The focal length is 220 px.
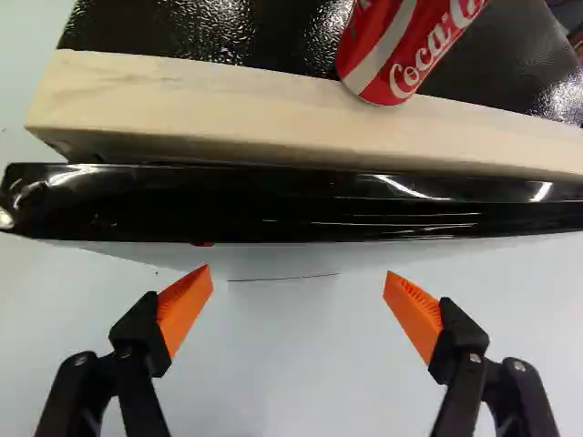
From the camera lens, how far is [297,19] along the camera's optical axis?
166mm

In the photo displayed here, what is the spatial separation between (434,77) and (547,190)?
12.6 cm

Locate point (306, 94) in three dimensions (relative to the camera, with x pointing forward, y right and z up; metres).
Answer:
(0.138, 0.004, 0.086)

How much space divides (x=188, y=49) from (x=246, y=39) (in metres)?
0.04

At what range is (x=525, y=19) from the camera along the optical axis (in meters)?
0.23

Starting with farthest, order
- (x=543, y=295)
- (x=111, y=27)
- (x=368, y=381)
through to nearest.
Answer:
(x=543, y=295), (x=368, y=381), (x=111, y=27)

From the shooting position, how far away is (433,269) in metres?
1.06

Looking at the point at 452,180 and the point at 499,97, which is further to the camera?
the point at 499,97

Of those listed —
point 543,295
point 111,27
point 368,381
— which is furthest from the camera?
point 543,295

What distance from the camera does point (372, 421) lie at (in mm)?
850

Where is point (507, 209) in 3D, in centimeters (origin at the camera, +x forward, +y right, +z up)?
(16.0, 15.5, 1.5)

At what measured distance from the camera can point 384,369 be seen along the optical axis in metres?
0.91

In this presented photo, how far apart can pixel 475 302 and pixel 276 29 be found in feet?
4.45

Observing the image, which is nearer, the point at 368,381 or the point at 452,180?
the point at 452,180

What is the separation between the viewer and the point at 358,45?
0.390ft

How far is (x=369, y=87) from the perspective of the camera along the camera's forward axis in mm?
131

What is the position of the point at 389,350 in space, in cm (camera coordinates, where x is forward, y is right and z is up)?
(93.4, 38.5, -51.5)

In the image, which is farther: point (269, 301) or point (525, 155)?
point (269, 301)

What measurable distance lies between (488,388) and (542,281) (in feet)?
5.43

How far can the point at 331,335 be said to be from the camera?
0.89 meters

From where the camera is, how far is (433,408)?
909mm

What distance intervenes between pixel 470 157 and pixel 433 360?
0.13m

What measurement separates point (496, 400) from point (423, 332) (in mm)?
41
